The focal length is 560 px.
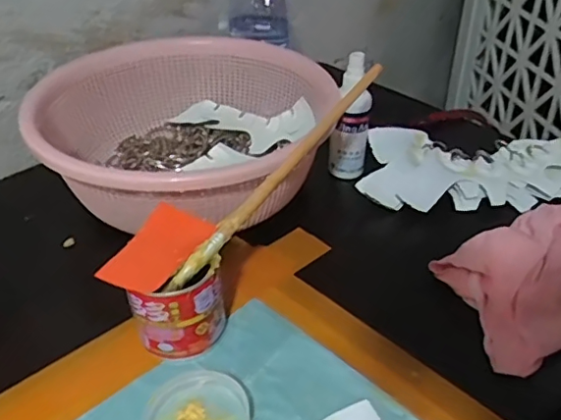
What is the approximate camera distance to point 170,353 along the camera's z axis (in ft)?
1.342

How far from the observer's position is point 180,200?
1.465 ft

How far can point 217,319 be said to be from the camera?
0.412 m

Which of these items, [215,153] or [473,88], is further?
[473,88]

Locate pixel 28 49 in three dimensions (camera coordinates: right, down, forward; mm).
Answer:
(-249, -159, 574)

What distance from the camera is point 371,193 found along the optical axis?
54.4 centimetres

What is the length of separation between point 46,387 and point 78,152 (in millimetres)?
280

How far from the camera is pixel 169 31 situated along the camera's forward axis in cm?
67.4

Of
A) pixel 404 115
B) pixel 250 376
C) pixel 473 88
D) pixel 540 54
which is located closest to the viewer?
pixel 250 376

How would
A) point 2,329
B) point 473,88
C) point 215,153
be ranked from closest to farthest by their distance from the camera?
point 2,329, point 215,153, point 473,88

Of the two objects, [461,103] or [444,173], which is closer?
[444,173]

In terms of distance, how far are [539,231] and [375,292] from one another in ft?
0.589

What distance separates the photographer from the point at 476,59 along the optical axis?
91.3cm

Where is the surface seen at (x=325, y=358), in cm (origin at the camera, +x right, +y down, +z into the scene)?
(3.3, 10.8, 40.7)

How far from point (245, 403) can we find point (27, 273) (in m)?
0.248

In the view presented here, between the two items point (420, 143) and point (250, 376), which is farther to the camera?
point (420, 143)

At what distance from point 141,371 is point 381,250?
275mm

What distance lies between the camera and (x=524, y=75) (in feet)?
2.648

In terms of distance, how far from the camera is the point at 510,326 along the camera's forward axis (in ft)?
1.361

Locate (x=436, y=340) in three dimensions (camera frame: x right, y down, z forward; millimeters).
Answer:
(154, 129, 549)

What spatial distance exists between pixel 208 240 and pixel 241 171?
0.229ft

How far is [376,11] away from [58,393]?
0.743 metres

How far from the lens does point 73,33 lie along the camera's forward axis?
1.985 feet
